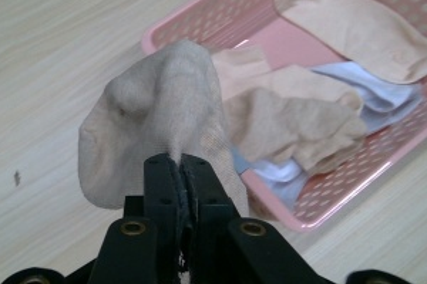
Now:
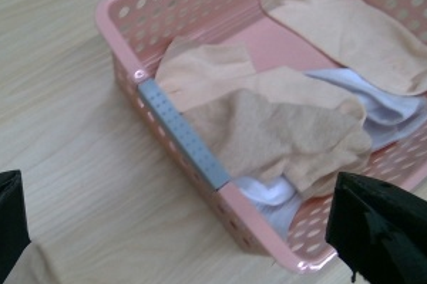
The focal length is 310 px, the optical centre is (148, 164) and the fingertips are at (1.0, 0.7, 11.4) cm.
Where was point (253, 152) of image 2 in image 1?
[267, 141]
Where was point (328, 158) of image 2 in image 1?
[328, 143]
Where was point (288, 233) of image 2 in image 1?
[295, 203]
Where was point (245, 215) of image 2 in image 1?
[260, 191]
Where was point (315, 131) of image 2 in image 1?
[318, 121]
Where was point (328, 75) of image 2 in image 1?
[331, 71]
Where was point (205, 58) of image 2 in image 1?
[227, 60]
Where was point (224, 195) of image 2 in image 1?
[244, 177]
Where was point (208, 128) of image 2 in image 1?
[230, 121]
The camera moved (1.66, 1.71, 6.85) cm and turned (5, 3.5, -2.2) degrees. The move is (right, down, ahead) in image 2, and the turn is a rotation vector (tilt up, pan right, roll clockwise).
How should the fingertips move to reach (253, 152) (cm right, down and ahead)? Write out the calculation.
Same point in image 1: (267, 141)
Lens distortion: small
With the camera's turn undone = (267, 141) rotated by (-5, -3.5, 2.2) degrees = (246, 172)
Disparity in y = 172 − 152 = 20 px
Pixels from centre = 172 − 164 = 8 px
Depth = (focal length × move down − pixels from centre × move ahead) ÷ disparity = (310 × 1.71 − 8 × 6.85) ÷ 20 = (530.1 − 54.8) ÷ 20 = 475.3 ÷ 20 = 23.8 cm
Right of the camera = (x − centre x) × depth ÷ focal length = (253 − 148) × 23.8 ÷ 310 = 8.1 cm
Down from the camera = (y − centre y) × depth ÷ focal length = (152 − 164) × 23.8 ÷ 310 = -0.9 cm
Offset = (right, down, depth) − fingertips = (8.1, -0.9, 23.8) − (1.0, 0.7, 11.4) = (7.1, -1.6, 12.4) cm
Between the fingers? no
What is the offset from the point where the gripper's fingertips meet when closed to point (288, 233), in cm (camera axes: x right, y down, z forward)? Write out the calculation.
Same point in image 1: (295, 203)
Lens distortion: small, but the point shifts too little to triangulate reliably
Estimated depth ≈ 23.1 cm
Right of the camera = (x − centre x) × depth ÷ focal length = (288 − 148) × 23.1 ÷ 310 = 10.4 cm
Down from the camera = (y − centre y) × depth ÷ focal length = (233 − 164) × 23.1 ÷ 310 = 5.1 cm
Offset = (right, down, depth) − fingertips = (10.4, 5.1, 23.1) − (1.0, 0.7, 11.4) = (9.4, 4.4, 11.7) cm
Between the fingers? no
